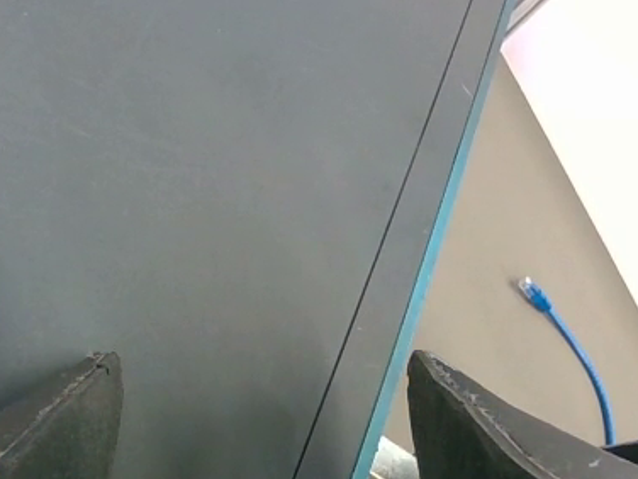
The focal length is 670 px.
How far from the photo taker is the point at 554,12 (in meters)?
0.892

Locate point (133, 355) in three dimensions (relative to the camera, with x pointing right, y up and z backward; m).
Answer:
(-0.044, -0.028, -0.153)

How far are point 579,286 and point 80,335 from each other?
2.313 feet

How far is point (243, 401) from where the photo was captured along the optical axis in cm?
16.4

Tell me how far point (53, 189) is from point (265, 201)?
60 mm

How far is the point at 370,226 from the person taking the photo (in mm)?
210

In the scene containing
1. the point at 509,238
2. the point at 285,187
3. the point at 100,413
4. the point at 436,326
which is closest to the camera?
the point at 100,413

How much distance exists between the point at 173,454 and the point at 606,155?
0.822 metres

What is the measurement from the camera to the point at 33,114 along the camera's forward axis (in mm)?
163

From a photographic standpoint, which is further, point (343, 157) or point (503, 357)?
point (503, 357)

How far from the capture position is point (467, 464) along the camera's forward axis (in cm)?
10.6

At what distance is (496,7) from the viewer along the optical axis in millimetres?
298

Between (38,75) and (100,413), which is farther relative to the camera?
(38,75)

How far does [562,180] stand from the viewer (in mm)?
837

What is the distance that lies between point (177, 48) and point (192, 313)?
81mm

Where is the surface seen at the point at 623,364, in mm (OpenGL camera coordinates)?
(330, -137, -742)

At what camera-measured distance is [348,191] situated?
0.211 metres

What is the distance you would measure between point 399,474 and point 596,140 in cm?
76.2

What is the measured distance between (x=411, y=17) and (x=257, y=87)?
8.6 cm

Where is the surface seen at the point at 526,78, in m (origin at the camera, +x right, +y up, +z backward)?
(0.277, 0.214, -0.932)

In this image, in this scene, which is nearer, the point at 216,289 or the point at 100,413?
the point at 100,413

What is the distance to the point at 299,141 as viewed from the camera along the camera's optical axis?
207 mm

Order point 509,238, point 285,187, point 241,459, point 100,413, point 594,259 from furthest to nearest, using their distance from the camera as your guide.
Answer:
point 594,259 → point 509,238 → point 285,187 → point 241,459 → point 100,413
